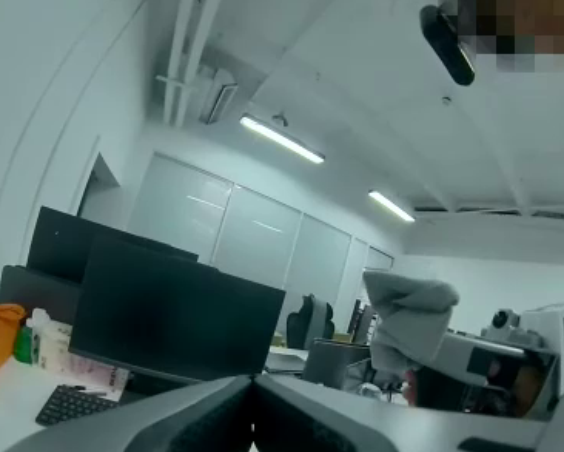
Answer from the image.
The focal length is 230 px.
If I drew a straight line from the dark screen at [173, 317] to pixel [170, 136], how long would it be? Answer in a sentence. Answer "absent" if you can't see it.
I get 3.02 meters.
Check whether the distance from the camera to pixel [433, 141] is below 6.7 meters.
yes
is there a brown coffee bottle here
no
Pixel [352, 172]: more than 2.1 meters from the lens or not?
yes
